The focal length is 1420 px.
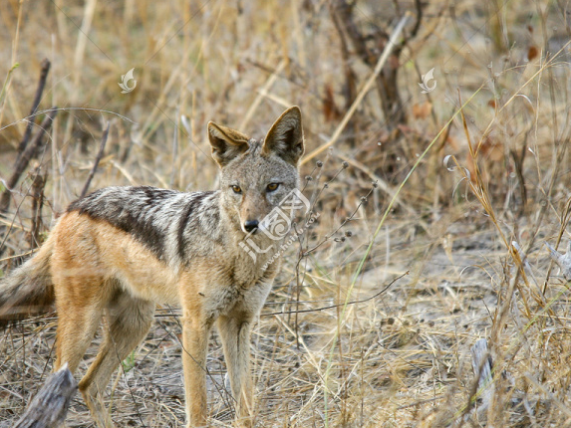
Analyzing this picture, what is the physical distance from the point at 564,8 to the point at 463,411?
12.2 feet

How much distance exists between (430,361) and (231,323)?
1.35m

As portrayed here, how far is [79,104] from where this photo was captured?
17191 millimetres

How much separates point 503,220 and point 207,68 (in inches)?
180

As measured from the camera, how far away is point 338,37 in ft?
50.9

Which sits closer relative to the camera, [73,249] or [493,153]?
[73,249]

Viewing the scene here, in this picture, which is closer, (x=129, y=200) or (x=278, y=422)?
(x=278, y=422)

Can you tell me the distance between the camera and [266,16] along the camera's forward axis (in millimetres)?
16086

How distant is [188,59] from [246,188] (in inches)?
311

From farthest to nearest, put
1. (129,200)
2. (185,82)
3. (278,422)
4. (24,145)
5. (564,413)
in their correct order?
1. (185,82)
2. (24,145)
3. (129,200)
4. (278,422)
5. (564,413)

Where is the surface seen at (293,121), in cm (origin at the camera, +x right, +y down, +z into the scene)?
(5, -56, 856)

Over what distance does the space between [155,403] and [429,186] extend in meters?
5.45

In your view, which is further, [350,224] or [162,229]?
[350,224]

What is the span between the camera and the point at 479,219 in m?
13.0

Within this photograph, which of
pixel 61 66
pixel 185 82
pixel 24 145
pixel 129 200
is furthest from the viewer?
pixel 61 66

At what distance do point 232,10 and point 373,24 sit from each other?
2.26 meters

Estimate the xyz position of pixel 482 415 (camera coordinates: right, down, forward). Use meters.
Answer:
(0.93, 0.95, 6.67)

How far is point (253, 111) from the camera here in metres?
14.4

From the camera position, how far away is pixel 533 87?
14041mm

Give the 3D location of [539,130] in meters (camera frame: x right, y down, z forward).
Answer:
(2.59, -0.85, 14.51)

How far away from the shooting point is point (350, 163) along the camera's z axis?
44.9 ft

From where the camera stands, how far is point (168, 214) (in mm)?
9216

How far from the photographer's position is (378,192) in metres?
14.1
